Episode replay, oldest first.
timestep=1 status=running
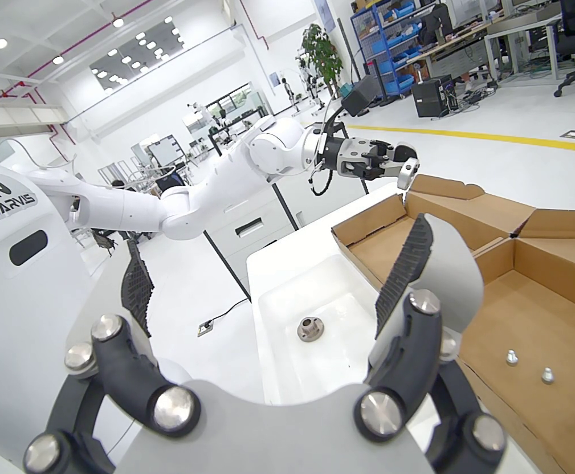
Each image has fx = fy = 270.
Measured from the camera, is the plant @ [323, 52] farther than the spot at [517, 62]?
yes
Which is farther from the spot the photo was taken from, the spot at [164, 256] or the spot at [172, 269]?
the spot at [164, 256]
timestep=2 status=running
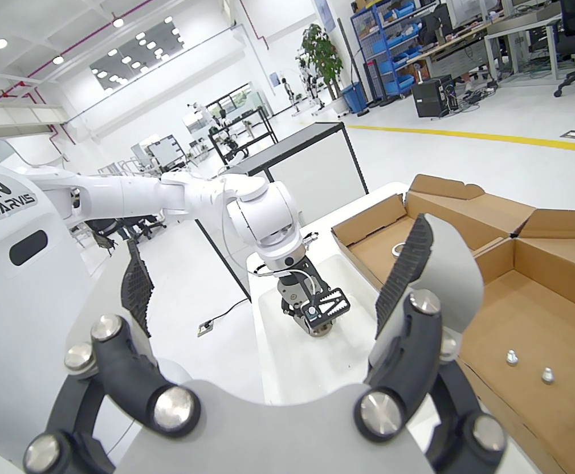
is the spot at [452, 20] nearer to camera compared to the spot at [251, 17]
yes
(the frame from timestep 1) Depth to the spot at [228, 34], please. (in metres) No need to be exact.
5.8 metres
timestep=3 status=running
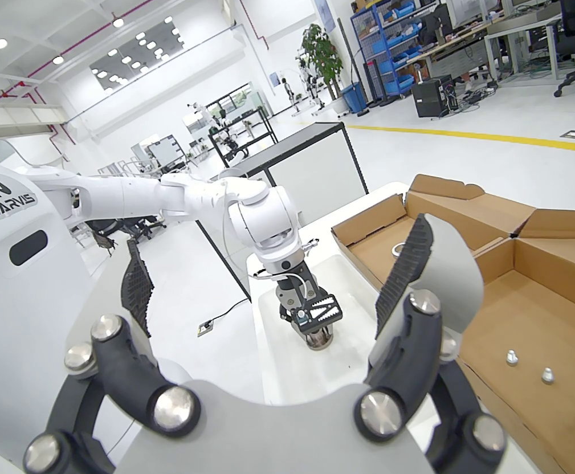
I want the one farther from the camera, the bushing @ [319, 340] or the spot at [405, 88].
the spot at [405, 88]
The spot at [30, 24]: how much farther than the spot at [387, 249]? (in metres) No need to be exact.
3.5 metres
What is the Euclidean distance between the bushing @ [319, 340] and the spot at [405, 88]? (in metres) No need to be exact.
5.3 metres
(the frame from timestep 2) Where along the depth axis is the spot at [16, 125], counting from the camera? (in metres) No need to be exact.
4.9 metres
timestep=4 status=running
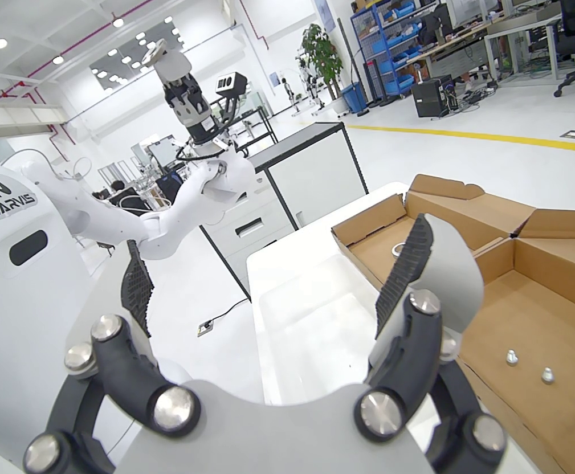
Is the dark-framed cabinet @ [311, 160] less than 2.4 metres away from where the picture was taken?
yes
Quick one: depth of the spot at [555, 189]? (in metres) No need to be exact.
1.5 metres
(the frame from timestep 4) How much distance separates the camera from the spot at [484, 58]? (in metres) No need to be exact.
3.5 metres
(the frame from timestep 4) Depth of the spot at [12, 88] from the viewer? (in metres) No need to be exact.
5.3 metres
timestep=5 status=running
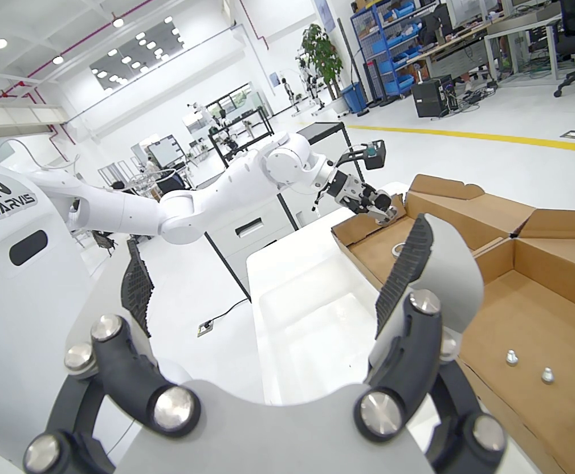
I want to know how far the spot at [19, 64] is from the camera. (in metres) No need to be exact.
5.0 metres
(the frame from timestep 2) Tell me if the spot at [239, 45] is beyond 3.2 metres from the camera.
yes
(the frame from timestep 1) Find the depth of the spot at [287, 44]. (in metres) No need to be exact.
6.0 metres
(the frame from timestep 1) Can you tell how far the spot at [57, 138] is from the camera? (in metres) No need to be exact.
5.8 metres
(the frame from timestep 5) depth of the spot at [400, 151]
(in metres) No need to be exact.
3.0 metres
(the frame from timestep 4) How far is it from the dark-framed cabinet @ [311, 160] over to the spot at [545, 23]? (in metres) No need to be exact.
3.3 metres
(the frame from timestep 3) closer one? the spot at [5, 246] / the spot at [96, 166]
the spot at [5, 246]
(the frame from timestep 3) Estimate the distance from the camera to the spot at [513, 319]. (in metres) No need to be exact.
0.4 metres
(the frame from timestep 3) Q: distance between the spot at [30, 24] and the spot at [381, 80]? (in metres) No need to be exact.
6.2 metres
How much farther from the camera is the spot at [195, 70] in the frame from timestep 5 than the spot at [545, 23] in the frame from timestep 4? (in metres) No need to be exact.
3.5 metres
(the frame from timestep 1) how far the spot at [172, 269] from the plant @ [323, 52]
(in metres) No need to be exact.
4.4 metres
